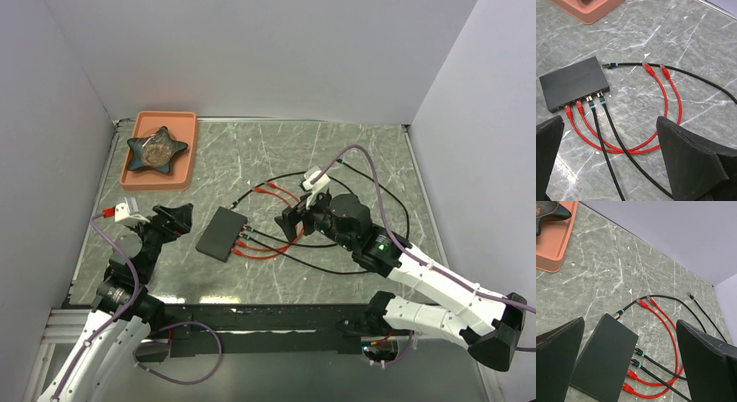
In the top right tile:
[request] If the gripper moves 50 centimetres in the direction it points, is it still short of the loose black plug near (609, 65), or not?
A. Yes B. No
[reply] B. No
